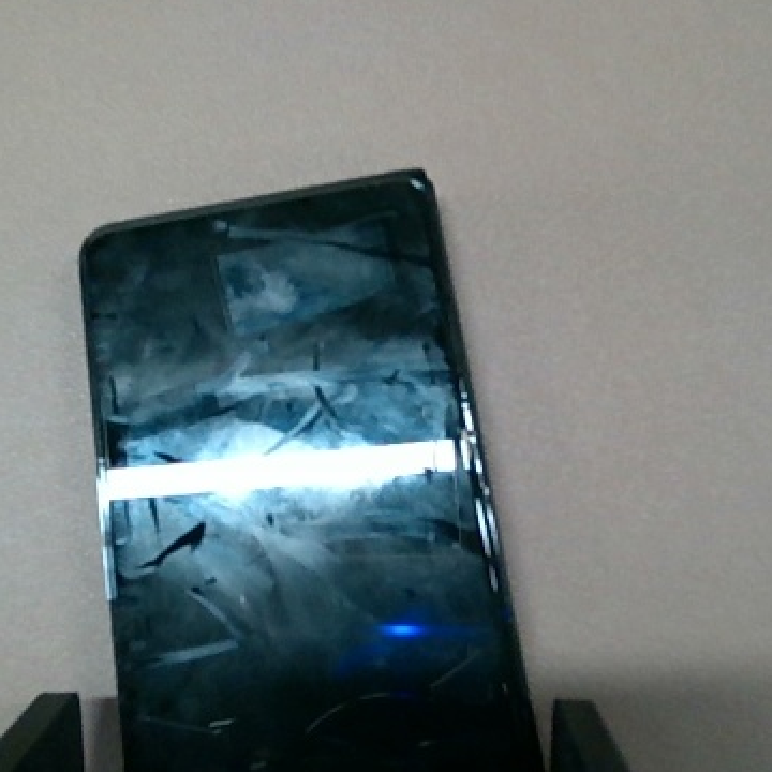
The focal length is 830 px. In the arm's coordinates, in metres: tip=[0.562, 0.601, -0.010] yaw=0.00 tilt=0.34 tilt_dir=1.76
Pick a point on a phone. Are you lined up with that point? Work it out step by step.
Phone: at (337, 770)
Going straight down, the gripper lands at: (323, 721)
Gap right in the picture ~ 0.005 m
Gap up in the picture ~ -0.007 m
Picture right, in the arm's axes = (cos(yaw), sin(yaw)) = (cos(0.00), sin(0.00)) = (1.000, 0.000)
Picture up, in the arm's axes = (-sin(yaw), cos(yaw)) = (0.000, 1.000)
Move = gap right * picture right + gap up * picture up = 0.005 * (1.000, 0.000) + (-0.007) * (0.000, 1.000) = (0.005, -0.007) m
Goal = tip + move = (0.562, 0.601) + (0.005, -0.007) = (0.567, 0.594) m
Distance to move = sqrt(0.005**2 + (-0.007)**2) = 0.009 m
Lined up (within 0.02 m)? 0.009 < 0.02, so yes
